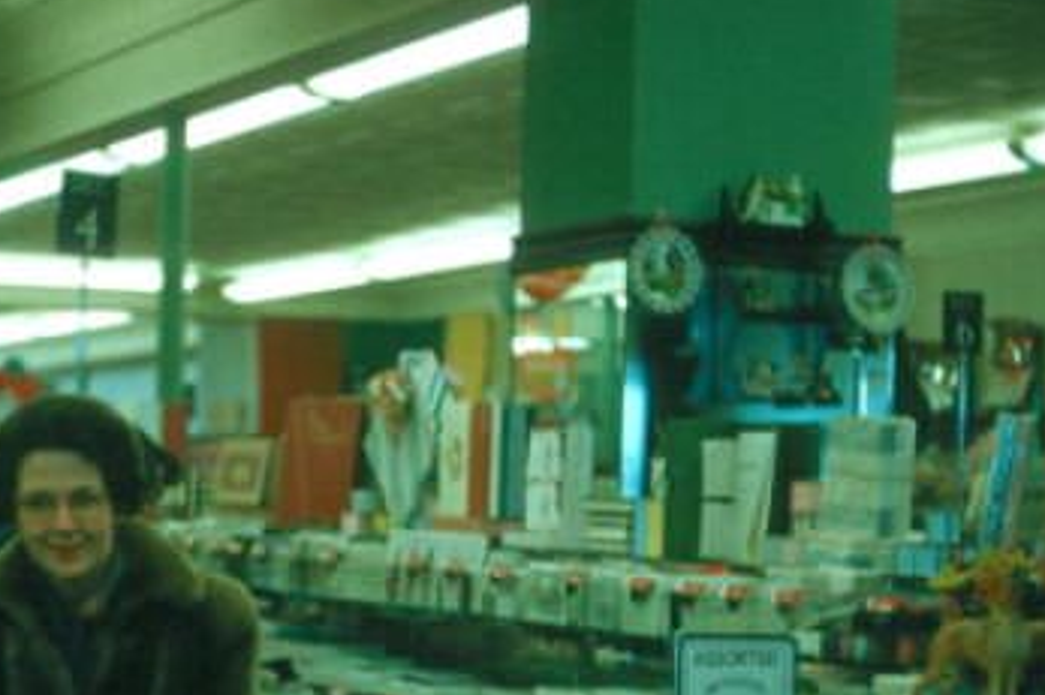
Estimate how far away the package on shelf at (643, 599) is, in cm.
552.7
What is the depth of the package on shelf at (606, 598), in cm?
564.8
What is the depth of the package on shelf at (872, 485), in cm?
555.5
